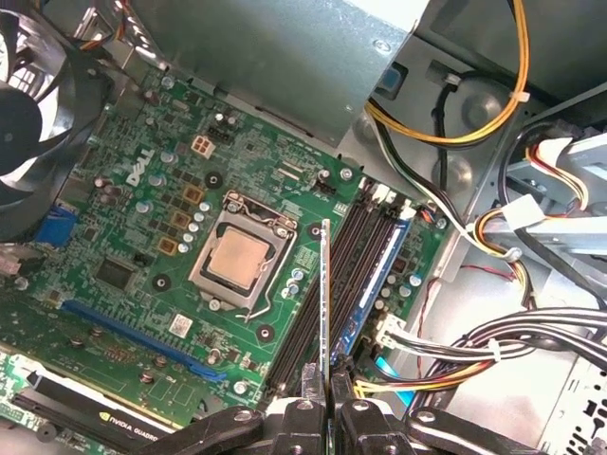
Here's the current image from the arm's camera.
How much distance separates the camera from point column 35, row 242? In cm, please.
It's about 22.1 centimeters away.
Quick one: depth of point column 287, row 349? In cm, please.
Roughly 24.4 centimeters from the viewpoint.
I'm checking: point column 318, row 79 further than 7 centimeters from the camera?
yep
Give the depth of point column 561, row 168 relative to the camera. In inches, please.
Roughly 8.6 inches from the viewpoint.
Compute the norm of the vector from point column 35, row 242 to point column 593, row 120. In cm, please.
That's roughly 31.9 centimeters.
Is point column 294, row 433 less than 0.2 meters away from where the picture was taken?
yep
